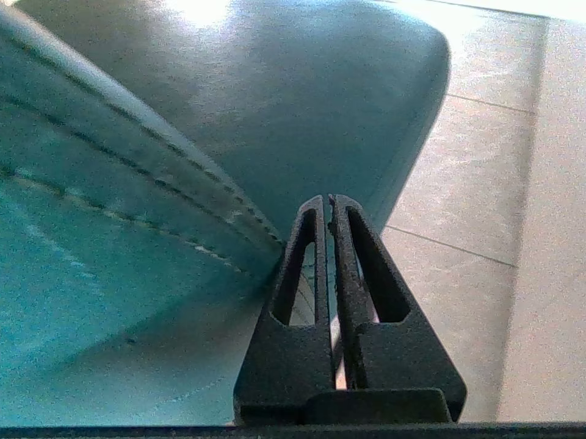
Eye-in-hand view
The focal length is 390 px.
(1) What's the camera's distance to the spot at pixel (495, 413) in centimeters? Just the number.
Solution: 67.7
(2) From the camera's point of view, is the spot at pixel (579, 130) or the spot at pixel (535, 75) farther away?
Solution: spot at pixel (535, 75)
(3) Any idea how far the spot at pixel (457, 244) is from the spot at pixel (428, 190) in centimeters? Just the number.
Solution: 17.7
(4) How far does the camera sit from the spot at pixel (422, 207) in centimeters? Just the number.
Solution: 99.0
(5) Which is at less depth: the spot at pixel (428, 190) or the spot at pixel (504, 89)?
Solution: spot at pixel (428, 190)
